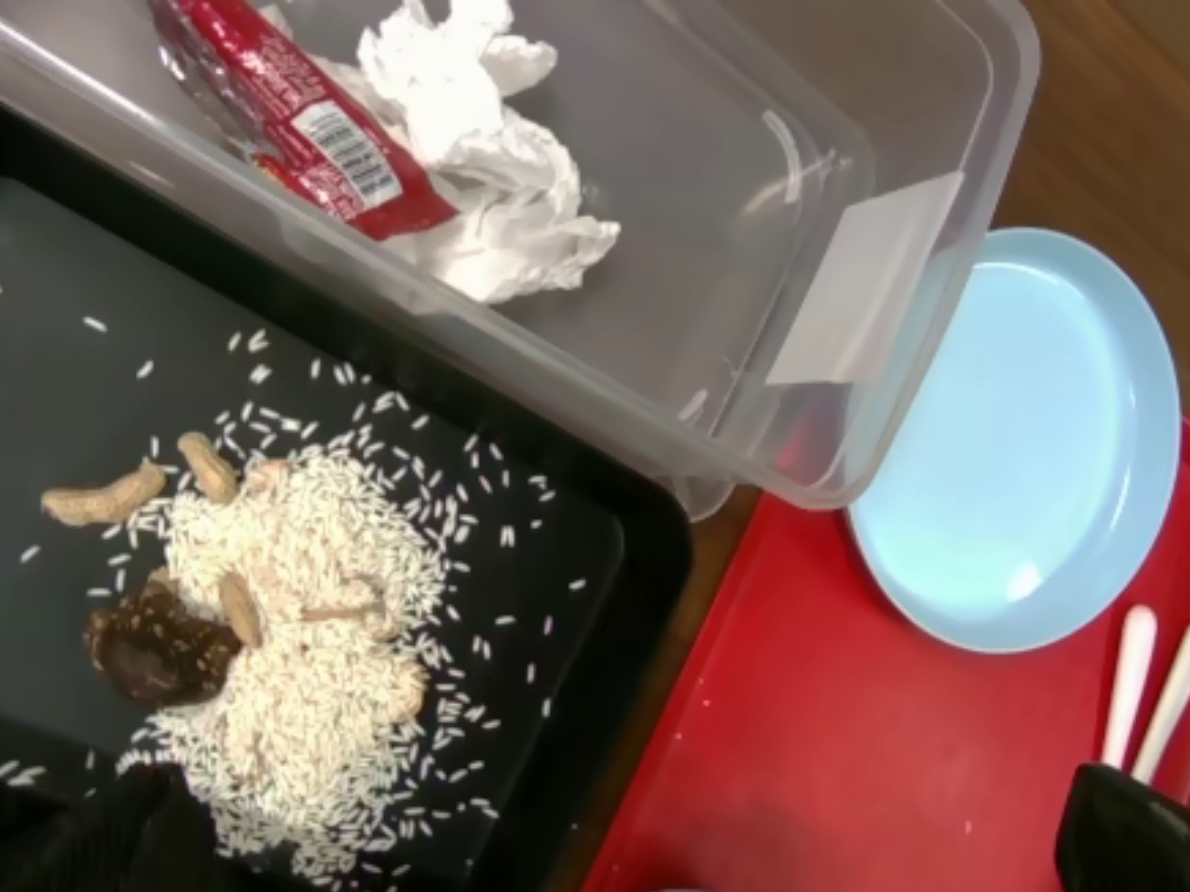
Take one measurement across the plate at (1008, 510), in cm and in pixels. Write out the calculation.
Actual size ≈ 18.8 cm
Opposite edges: (944, 638), (1127, 279)
Size in pixels = √((1127 - 944)² + (638 - 279)²) = 403 px
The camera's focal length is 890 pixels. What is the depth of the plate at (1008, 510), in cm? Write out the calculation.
Depth = focal length · actual size / size in pixels = 890 · 18.8 / 403 = 41.5 cm
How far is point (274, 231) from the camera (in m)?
0.24
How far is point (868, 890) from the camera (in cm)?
39.1
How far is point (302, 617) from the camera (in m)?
0.29
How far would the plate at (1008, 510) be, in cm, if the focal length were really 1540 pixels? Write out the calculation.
Depth = focal length · actual size / size in pixels = 1540 · 18.8 / 403 = 71.8 cm
